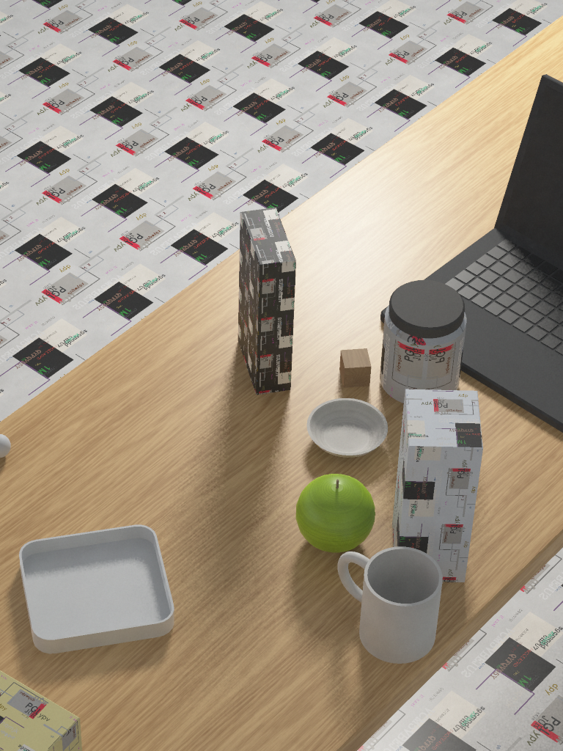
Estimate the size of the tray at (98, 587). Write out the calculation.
Physical span ≈ 13.3 cm
Edge pixels: (26, 599), (166, 577)
Apparent span = √((166 - 26)² + (599 - 577)²) = 142 px
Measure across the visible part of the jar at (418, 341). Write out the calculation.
Physical span ≈ 8.3 cm
Edge pixels: (382, 338), (463, 345)
Apparent span = √((463 - 382)² + (345 - 338)²) = 81 px
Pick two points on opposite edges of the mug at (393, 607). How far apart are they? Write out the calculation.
Physical span ≈ 10.5 cm
Edge pixels: (387, 548), (399, 663)
Apparent span = √((399 - 387)² + (663 - 548)²) = 116 px
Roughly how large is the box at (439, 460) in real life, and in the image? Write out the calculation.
Physical span ≈ 16.3 cm
Edge pixels: (430, 556), (446, 390)
Apparent span = √((446 - 430)² + (556 - 390)²) = 167 px
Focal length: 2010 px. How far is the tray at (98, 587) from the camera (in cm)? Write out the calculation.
Depth = focal length × physical span / apparent span = 2010 × 13.3 / 142 = 188.3 cm
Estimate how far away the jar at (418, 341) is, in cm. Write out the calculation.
Depth = focal length × physical span / apparent span = 2010 × 8.3 / 81 = 206.0 cm
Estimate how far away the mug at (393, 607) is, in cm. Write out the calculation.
Depth = focal length × physical span / apparent span = 2010 × 10.5 / 116 = 181.9 cm
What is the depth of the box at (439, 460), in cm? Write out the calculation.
Depth = focal length × physical span / apparent span = 2010 × 16.3 / 167 = 196.2 cm
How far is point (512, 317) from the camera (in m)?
2.17
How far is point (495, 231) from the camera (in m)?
2.28
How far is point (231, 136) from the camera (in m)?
3.68
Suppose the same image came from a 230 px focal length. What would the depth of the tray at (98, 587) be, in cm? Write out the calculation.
Depth = focal length × physical span / apparent span = 230 × 13.3 / 142 = 21.5 cm
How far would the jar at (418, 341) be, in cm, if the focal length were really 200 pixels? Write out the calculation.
Depth = focal length × physical span / apparent span = 200 × 8.3 / 81 = 20.5 cm
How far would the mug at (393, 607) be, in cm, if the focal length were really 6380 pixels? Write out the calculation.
Depth = focal length × physical span / apparent span = 6380 × 10.5 / 116 = 577.5 cm
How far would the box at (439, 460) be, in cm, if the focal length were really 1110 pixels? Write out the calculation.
Depth = focal length × physical span / apparent span = 1110 × 16.3 / 167 = 108.3 cm
